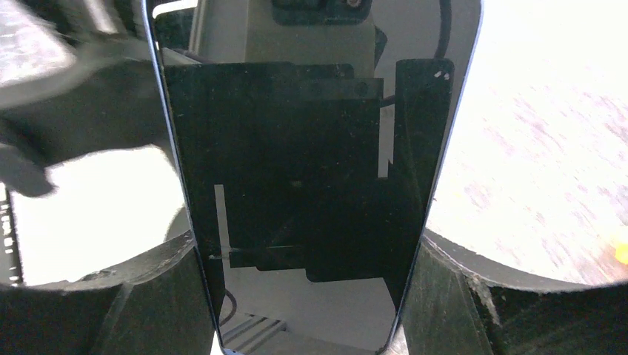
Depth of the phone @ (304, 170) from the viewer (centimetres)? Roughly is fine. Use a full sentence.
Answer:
The distance from the camera to the phone @ (304, 170) is 8 centimetres.
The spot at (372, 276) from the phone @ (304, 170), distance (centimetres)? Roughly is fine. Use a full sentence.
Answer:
The distance from the spot at (372, 276) to the phone @ (304, 170) is 5 centimetres.
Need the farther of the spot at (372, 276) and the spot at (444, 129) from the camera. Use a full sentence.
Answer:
Of the spot at (372, 276) and the spot at (444, 129), the one farther from the camera is the spot at (372, 276).
